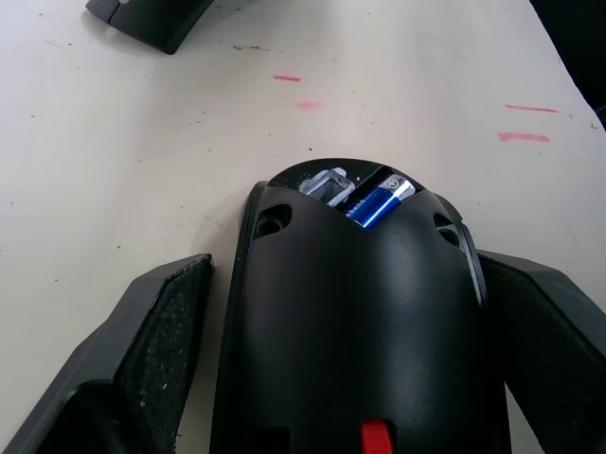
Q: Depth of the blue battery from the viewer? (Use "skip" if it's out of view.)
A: 9.7 cm.
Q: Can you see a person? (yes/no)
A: No.
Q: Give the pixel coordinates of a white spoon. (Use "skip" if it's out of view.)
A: skip
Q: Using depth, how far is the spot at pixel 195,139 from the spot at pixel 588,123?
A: 16.3 cm.
